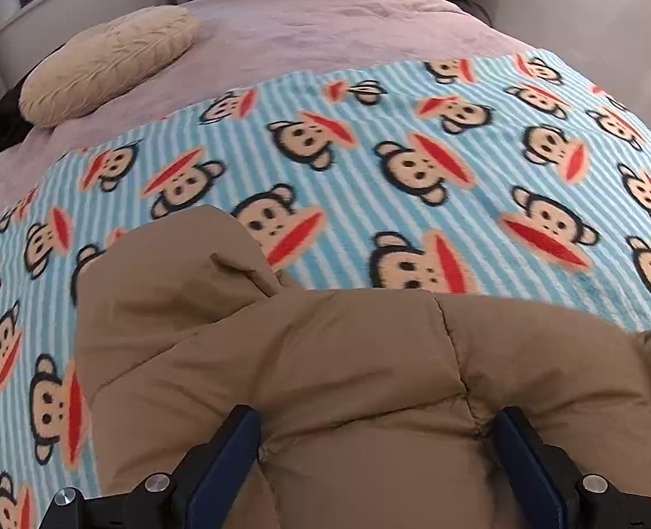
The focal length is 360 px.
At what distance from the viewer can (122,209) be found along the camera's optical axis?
0.292 m

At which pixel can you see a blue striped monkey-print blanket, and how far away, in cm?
[433,153], 30.0 cm

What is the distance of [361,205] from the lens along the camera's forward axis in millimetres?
273

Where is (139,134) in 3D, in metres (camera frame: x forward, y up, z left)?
(0.367, 0.162, 0.226)

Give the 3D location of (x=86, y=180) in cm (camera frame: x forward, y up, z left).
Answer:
(32.3, 10.1, 26.6)

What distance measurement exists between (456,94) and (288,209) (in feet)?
0.811

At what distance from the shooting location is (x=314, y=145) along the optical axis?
31.4cm

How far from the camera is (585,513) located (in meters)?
0.048

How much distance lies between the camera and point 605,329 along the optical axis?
110 mm

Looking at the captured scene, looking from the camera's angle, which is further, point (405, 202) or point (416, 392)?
point (405, 202)

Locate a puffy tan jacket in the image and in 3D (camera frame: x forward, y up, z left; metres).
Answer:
(364, 359), at (0.110, -0.030, -0.012)

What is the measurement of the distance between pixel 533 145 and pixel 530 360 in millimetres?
281

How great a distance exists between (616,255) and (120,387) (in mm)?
333

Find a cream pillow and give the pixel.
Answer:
[110,66]

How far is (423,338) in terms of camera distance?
11.4 centimetres

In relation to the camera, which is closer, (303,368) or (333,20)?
(303,368)

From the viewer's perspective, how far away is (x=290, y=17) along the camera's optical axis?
0.605m

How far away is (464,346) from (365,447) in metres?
0.047

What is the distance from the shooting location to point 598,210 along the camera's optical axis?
245 millimetres

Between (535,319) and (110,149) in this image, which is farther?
(110,149)
